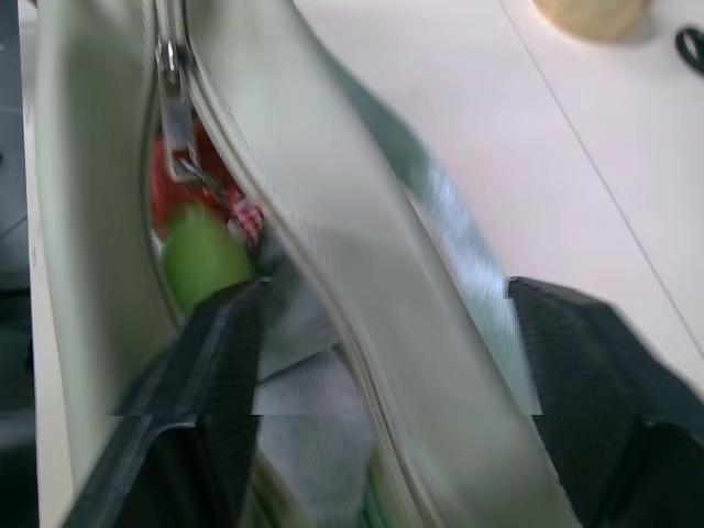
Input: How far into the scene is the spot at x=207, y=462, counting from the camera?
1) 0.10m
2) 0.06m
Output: 2
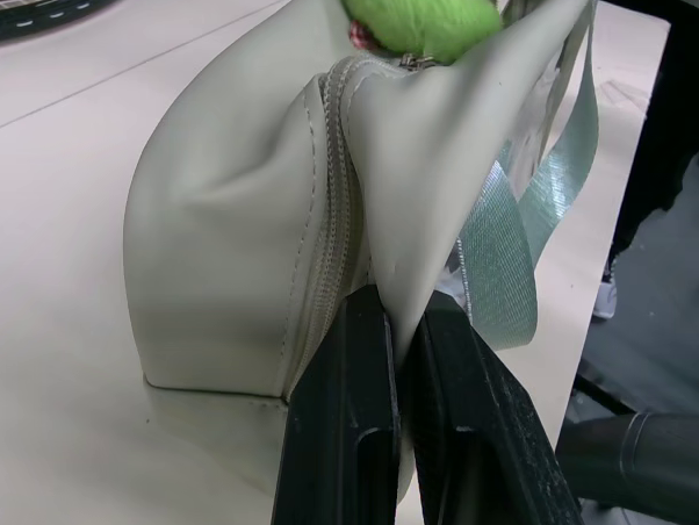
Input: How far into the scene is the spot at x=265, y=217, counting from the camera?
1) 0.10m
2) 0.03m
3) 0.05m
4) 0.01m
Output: 1
